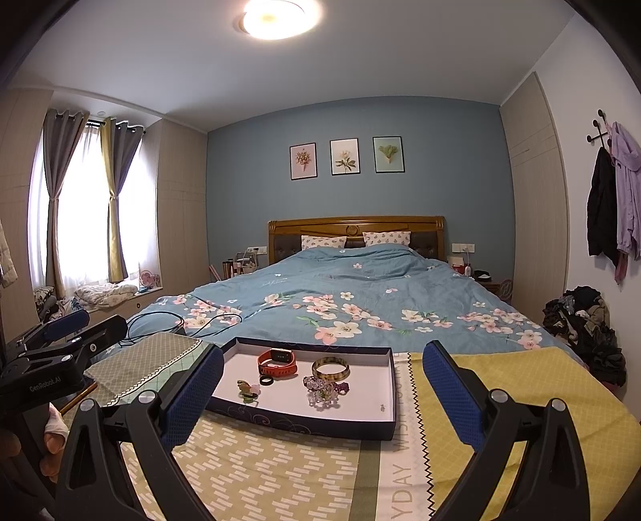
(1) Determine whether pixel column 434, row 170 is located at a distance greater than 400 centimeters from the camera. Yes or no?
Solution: no
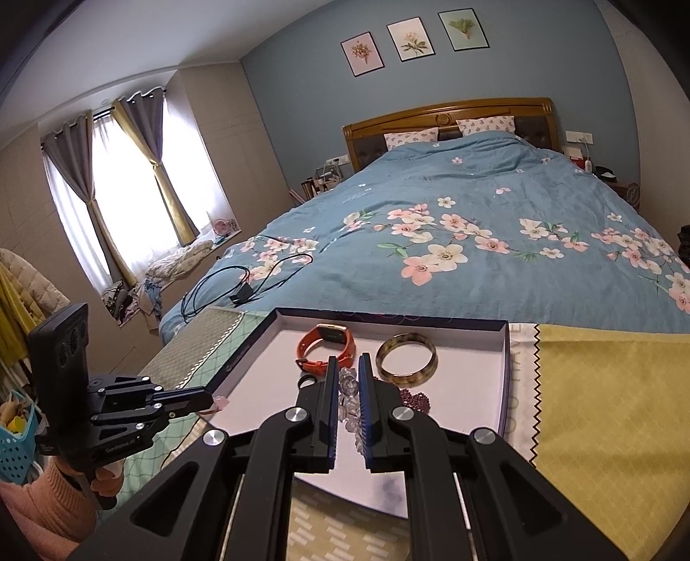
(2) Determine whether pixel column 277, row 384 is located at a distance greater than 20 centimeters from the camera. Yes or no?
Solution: yes
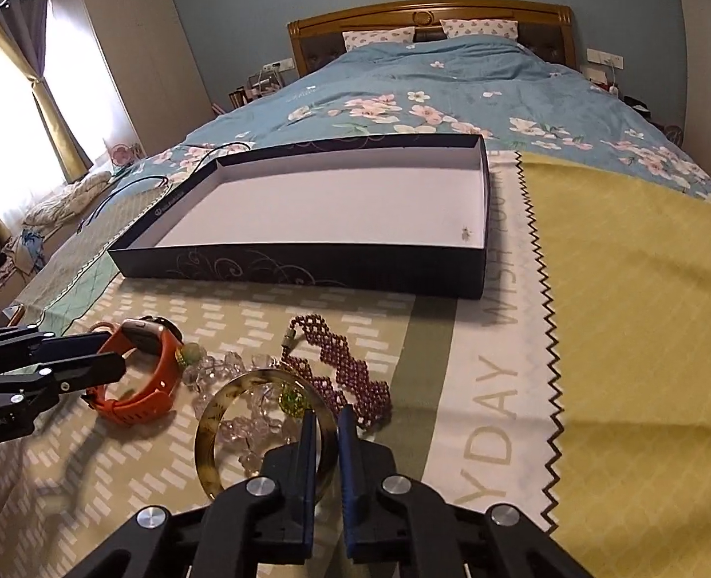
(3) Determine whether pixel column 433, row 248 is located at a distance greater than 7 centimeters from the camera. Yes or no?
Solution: yes
